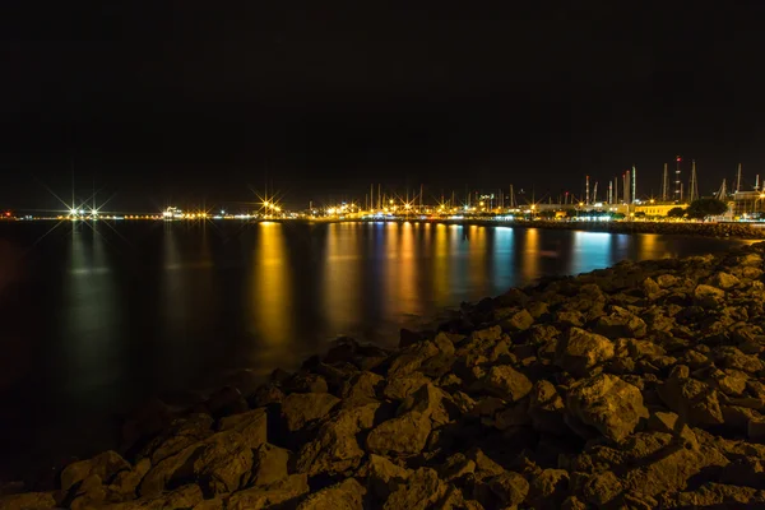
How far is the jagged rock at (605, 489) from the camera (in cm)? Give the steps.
Opposite edges: (587, 500), (615, 476)
True size ~ 23.5 cm
Apparent size = sqrt((615 - 587)**2 + (500 - 476)**2) = 37 px
Focal length ~ 520 px
Distance = focal length * true size / apparent size = 520 * 23.5 / 37 = 330.3 cm
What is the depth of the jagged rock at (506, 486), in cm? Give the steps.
Opposite edges: (488, 486), (529, 486)
True size ~ 26.9 cm
Apparent size = 529 - 488 = 41 px
Distance = focal length * true size / apparent size = 520 * 26.9 / 41 = 341.2 cm
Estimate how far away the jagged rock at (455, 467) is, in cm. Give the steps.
Opposite edges: (440, 475), (475, 462)
True size ~ 27.3 cm
Apparent size = sqrt((475 - 440)**2 + (475 - 462)**2) = 37 px
Distance = focal length * true size / apparent size = 520 * 27.3 / 37 = 383.7 cm
